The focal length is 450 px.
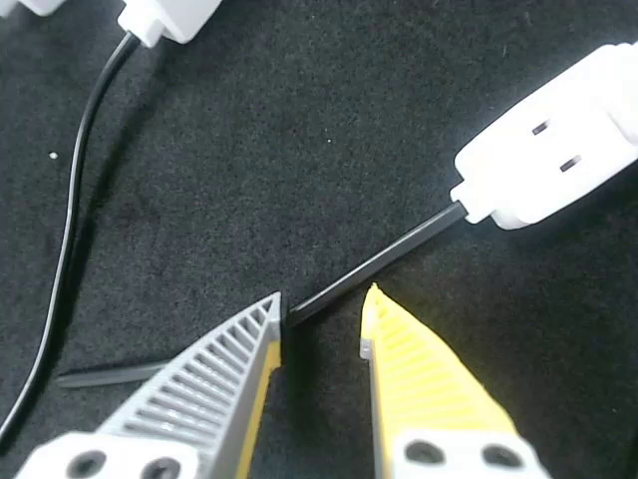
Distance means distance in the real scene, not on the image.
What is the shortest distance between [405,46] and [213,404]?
0.118 metres

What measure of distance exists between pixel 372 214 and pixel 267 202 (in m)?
0.033

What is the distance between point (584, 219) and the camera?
137mm

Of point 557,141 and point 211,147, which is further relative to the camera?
point 211,147

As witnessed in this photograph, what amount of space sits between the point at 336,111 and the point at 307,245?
43mm

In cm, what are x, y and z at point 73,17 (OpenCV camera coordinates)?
(-7.7, -7.1, 15.0)

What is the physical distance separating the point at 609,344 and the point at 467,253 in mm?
48

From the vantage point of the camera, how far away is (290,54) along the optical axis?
145mm

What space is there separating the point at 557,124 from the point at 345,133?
0.058 metres

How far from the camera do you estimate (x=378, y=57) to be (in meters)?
0.144

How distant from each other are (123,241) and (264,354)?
65 millimetres

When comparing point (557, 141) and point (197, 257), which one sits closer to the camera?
point (557, 141)

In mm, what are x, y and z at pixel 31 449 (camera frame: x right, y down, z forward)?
(-84, 66, 138)

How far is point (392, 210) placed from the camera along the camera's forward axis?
0.139 meters

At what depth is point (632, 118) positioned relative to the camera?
0.375ft

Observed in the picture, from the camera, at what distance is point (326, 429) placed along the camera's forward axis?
0.440 feet

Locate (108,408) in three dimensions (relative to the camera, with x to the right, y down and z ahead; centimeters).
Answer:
(-6.1, 5.3, 13.8)

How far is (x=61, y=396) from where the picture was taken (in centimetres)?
13.9

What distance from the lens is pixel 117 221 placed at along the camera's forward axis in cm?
14.3

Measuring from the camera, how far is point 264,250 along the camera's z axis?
0.140 meters
